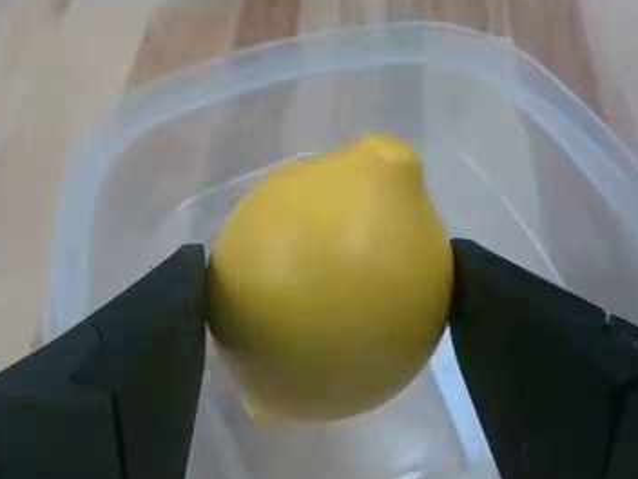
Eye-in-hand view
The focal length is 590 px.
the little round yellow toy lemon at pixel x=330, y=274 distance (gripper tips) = 1.9 cm
